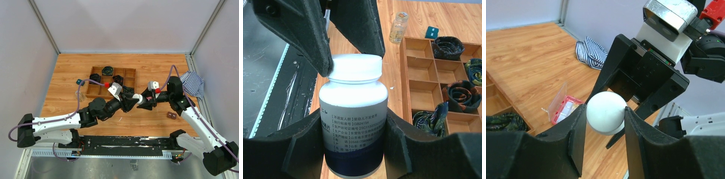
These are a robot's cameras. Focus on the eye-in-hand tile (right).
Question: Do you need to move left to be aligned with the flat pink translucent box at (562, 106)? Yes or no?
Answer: yes

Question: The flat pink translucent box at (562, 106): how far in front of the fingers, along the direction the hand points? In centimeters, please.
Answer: 17.0 cm

